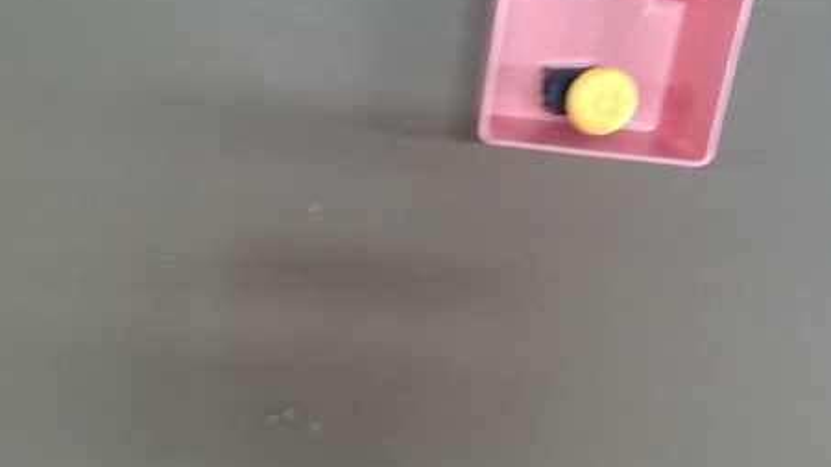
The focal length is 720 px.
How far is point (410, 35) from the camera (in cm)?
47.4
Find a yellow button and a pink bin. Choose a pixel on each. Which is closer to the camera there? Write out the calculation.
Yellow button: pixel (601, 98), depth ≈ 41.1 cm
Pink bin: pixel (671, 26), depth ≈ 47.8 cm
Comparison: 41.1 < 47.8
Answer: yellow button
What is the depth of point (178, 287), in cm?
52.1
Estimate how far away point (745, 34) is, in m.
0.48
